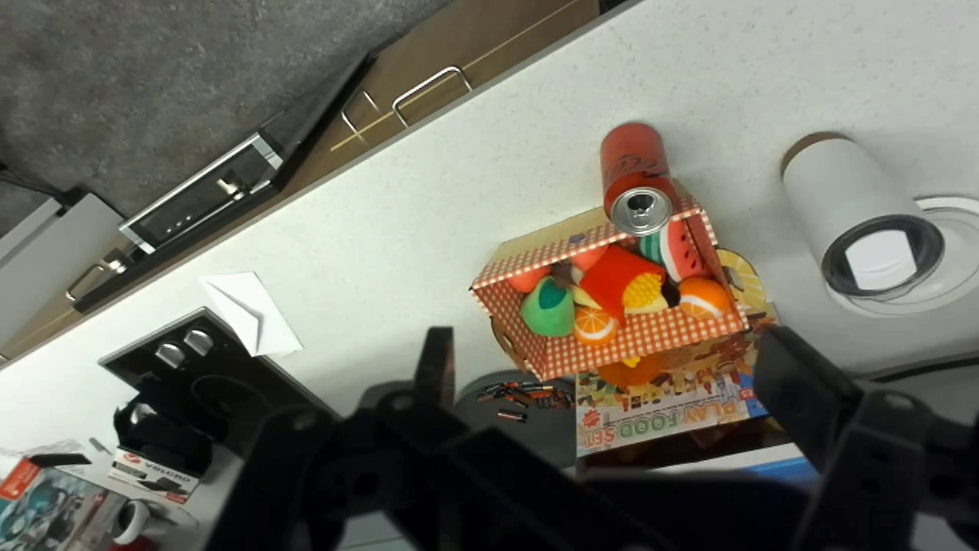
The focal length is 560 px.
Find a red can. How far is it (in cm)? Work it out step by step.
Location: (637, 184)
Edge pixels: (602, 189), (669, 170)
Apparent size = sqrt((669 - 602)^2 + (189 - 170)^2) = 70 px
Physical size: about 6.3 cm
Distance = focal length * physical size / apparent size = 560 * 6.3 / 70 = 50.4 cm
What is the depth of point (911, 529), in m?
0.08
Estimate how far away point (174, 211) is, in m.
1.15
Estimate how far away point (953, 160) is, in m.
0.58
